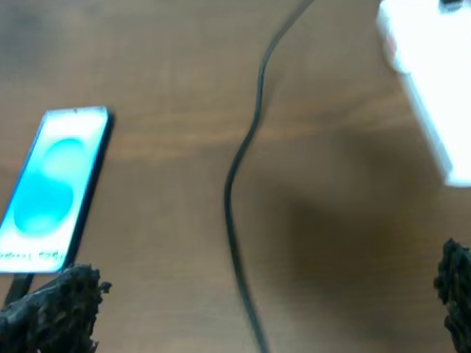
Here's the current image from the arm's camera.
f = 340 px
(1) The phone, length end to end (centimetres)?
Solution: 16.0 cm
